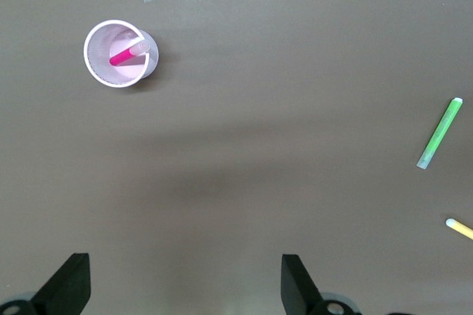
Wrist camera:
how much to move the arm left or right and up or down so it lines up with the pink marker
Answer in a sentence. Answer: Move the gripper 8.1cm to the left and 15.7cm up.
How much approach distance remains between the fingertips and the pink marker? Tell me briefly. Answer: 28.0cm forward.
